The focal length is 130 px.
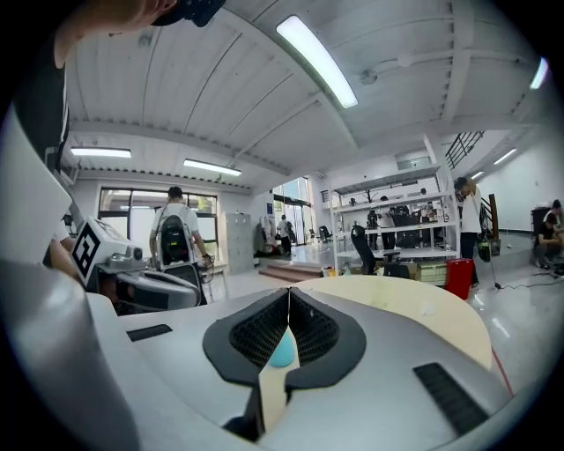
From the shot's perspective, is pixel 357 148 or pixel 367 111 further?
pixel 357 148

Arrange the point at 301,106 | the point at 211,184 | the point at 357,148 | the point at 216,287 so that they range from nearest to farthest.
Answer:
the point at 301,106
the point at 357,148
the point at 216,287
the point at 211,184

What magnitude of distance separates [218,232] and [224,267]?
2.62 m

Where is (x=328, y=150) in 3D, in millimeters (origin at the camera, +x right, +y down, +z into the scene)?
(920, -1708, 2729)

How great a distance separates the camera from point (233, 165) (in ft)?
9.99

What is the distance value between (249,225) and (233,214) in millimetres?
671

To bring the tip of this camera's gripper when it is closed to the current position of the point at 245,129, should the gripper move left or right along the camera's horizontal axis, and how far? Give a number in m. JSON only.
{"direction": "left", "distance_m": 0.715}

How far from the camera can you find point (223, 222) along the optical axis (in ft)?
12.27

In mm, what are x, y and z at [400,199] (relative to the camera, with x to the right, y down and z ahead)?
(1648, -375, 1588)

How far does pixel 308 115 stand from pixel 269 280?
3.53m

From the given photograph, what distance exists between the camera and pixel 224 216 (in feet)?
12.11

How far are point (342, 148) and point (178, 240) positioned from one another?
3322 millimetres

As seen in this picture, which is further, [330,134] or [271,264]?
[271,264]

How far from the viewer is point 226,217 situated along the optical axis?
3.64 meters

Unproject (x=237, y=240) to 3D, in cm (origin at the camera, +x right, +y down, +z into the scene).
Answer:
(-153.4, 48.4, 390.4)

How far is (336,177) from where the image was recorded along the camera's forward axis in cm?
720.0

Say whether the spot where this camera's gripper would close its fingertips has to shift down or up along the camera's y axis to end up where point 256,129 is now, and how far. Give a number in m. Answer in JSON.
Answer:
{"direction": "up", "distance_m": 1.693}

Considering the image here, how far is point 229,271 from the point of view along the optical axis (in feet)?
11.81

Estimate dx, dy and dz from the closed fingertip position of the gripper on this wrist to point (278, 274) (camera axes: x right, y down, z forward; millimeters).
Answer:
(-240, 1204, 3162)

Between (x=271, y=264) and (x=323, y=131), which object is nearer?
(x=323, y=131)

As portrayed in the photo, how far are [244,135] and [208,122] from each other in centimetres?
65.7

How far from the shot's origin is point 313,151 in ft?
9.21

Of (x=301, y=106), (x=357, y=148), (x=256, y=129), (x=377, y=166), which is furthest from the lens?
(x=377, y=166)

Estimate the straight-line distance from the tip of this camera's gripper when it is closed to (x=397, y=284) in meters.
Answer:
0.88

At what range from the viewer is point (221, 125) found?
1721mm

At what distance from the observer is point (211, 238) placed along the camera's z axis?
3.99 m

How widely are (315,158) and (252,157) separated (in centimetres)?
151.5
